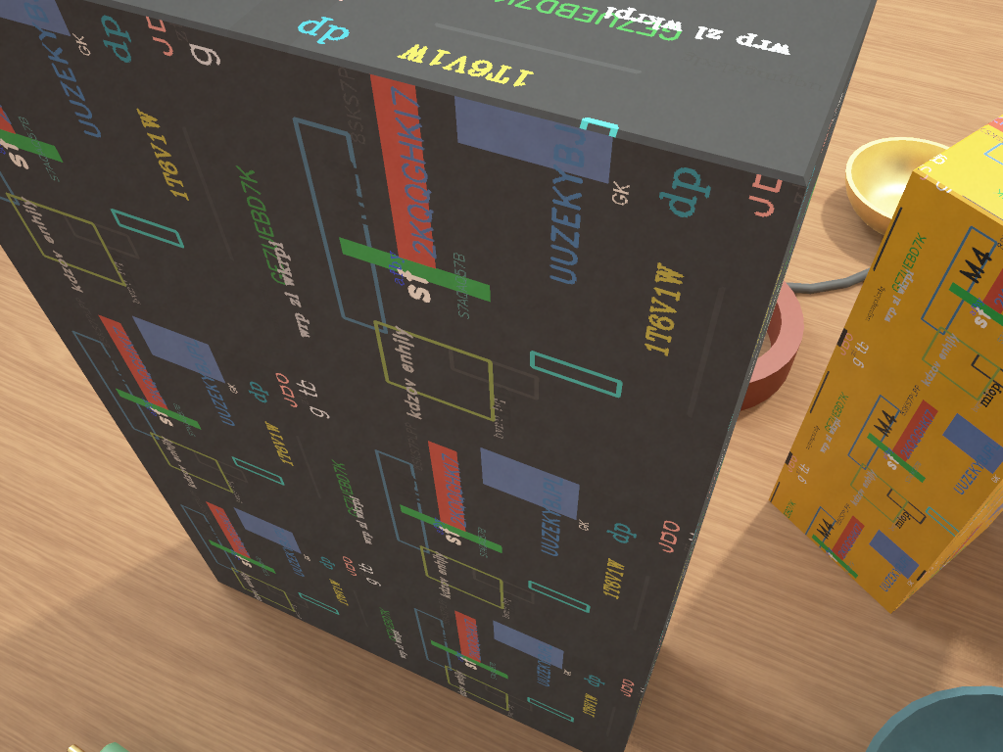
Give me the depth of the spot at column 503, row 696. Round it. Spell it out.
thirty-four centimetres

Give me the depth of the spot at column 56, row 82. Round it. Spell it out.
seventeen centimetres

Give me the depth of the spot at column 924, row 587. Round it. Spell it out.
thirty-nine centimetres

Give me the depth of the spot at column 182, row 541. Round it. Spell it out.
forty-one centimetres

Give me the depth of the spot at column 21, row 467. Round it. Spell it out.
forty-four centimetres

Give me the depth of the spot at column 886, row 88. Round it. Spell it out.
sixty-two centimetres

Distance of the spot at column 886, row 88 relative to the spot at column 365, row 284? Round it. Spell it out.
fifty-seven centimetres

